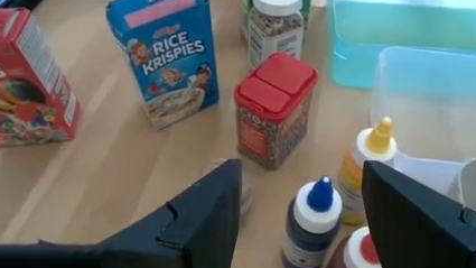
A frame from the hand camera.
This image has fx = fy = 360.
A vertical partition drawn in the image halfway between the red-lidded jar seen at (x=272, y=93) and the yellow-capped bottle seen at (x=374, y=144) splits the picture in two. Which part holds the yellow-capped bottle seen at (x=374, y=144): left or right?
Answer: right
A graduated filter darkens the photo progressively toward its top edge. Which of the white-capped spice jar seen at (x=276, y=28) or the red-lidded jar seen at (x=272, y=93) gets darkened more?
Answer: the white-capped spice jar
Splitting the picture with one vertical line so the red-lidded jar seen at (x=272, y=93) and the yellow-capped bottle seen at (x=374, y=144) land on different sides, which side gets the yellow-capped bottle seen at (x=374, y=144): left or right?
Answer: right
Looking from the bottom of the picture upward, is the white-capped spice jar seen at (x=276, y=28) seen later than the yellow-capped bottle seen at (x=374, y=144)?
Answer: yes
